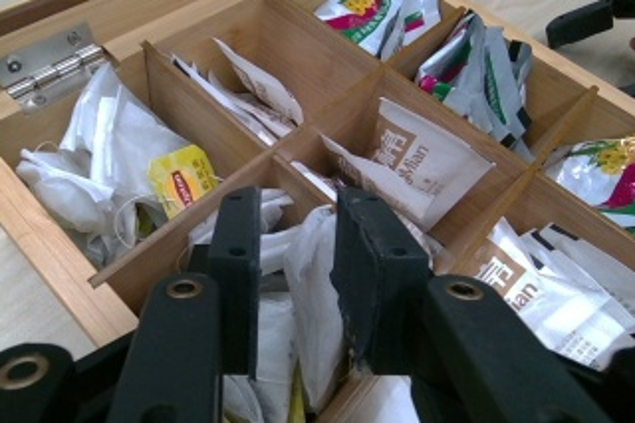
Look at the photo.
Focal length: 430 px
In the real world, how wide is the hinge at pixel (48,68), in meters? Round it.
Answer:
0.02 m
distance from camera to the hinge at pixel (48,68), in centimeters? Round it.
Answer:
16 cm
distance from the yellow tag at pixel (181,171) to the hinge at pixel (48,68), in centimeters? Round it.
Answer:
6 cm
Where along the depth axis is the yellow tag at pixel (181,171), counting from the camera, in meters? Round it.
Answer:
0.16 m
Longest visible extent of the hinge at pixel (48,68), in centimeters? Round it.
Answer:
4 cm
